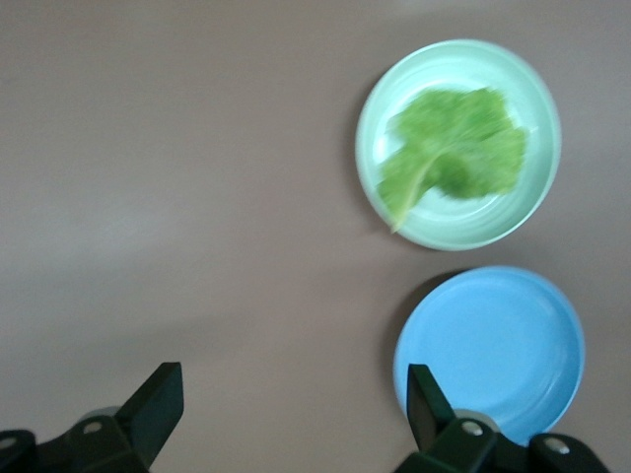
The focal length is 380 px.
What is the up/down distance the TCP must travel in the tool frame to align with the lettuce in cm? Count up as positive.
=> +13.4
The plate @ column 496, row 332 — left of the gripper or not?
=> no
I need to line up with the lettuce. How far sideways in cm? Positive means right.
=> +15.3
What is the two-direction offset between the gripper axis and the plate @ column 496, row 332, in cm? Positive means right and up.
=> (+19.8, -5.6)
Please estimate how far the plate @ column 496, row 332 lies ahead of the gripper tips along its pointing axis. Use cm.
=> 23.4
